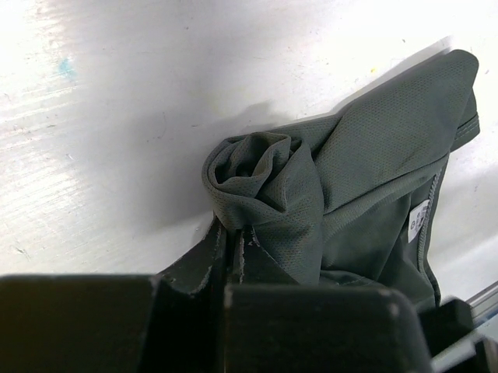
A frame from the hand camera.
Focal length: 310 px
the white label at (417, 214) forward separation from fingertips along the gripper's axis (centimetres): 5.1
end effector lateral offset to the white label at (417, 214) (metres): 0.133 right
